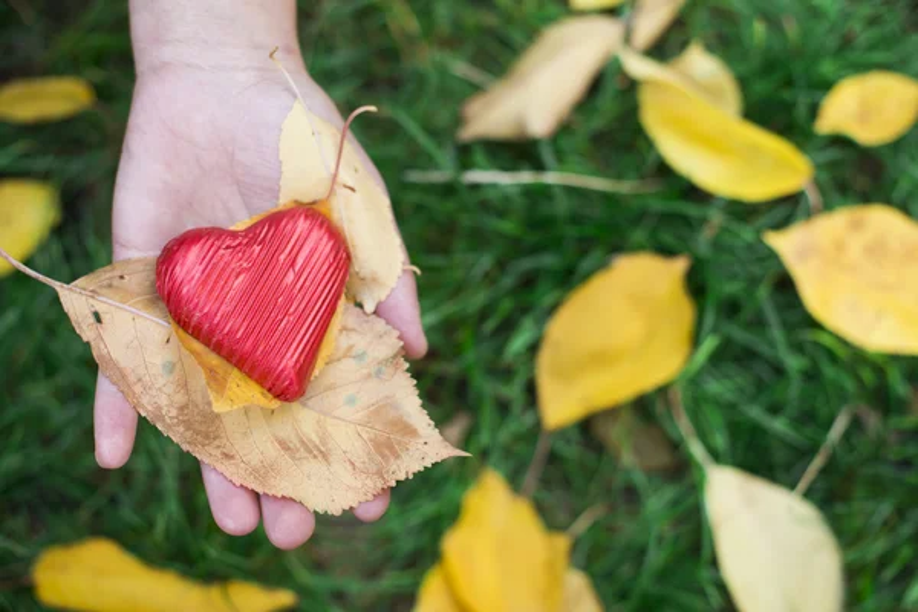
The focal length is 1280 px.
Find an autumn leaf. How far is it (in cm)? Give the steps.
Pixel: (257, 442)
Endpoints: (61, 302), (459, 455)
Apparent size = √((459 - 61)² + (455 - 302)²) = 426 px
Physical size ≈ 11.2 cm
Depth = focal length · physical size / apparent size = 1280 · 11.2 / 426 = 33.7 cm
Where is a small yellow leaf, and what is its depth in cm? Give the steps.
Pixel: (713, 139)
Endpoints: (620, 55), (796, 192)
Apparent size = √((796 - 620)² + (192 - 55)²) = 223 px
Physical size ≈ 7.3 cm
Depth = focal length · physical size / apparent size = 1280 · 7.3 / 223 = 41.9 cm
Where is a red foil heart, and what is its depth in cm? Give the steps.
Pixel: (259, 292)
Endpoints: (156, 271), (334, 309)
Apparent size = √((334 - 156)² + (309 - 271)²) = 182 px
Physical size ≈ 4.7 cm
Depth = focal length · physical size / apparent size = 1280 · 4.7 / 182 = 33.1 cm
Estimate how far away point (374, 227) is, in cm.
34.3
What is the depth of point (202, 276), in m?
0.326
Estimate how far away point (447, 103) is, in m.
0.466
